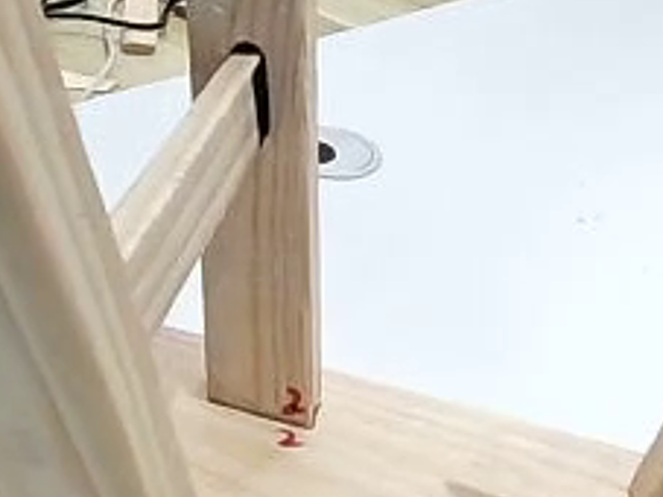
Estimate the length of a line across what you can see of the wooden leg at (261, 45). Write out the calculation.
Actual size ≈ 3.2 cm
Edge pixels: (191, 49), (313, 43)
Size in the image = √((313 - 191)² + (49 - 43)²) = 122 px
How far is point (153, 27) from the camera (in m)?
0.628
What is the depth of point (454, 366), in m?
0.345
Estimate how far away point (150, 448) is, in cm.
14.8
